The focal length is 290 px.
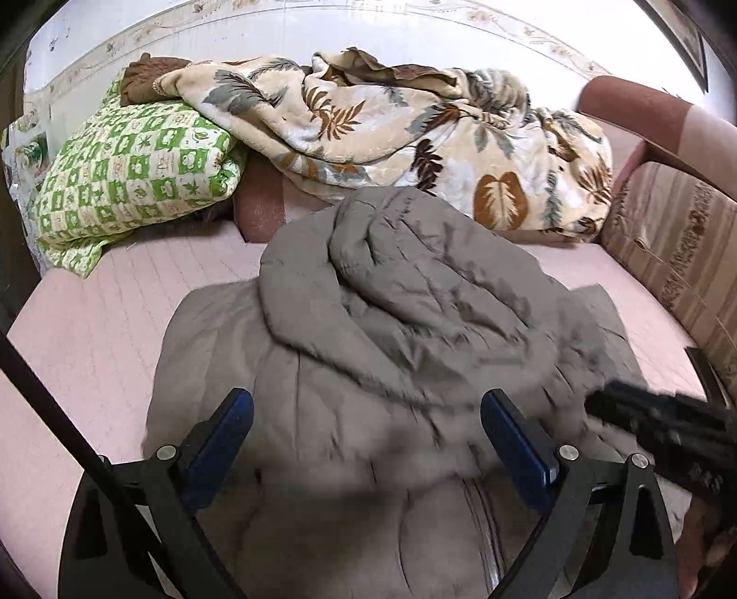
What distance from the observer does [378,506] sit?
145mm

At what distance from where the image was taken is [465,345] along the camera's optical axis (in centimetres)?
18.1

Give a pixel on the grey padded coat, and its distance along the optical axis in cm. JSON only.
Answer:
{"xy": [393, 334], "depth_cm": 18.5}

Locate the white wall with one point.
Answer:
[285,34]

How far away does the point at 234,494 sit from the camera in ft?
0.452

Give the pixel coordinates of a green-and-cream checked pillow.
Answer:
[131, 169]

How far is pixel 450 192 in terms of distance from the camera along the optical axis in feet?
1.504

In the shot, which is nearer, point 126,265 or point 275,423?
point 275,423

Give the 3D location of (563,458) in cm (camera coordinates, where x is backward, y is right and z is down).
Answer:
(-6.0, 5.7, 4.6)

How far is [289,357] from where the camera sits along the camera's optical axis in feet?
0.603

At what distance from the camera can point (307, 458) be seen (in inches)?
5.67

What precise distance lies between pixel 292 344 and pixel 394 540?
144 millimetres

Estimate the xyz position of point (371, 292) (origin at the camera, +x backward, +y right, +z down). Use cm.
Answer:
(-20.5, 0.2, -0.5)

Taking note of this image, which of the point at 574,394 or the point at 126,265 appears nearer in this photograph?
the point at 574,394

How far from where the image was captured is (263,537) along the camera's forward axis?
0.119m

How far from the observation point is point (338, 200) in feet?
1.408

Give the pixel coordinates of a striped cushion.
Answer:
[673,241]

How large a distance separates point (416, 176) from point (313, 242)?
0.278 m

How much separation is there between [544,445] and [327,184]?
41.9 cm

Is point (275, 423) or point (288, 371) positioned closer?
point (275, 423)

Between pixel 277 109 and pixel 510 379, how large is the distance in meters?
0.463
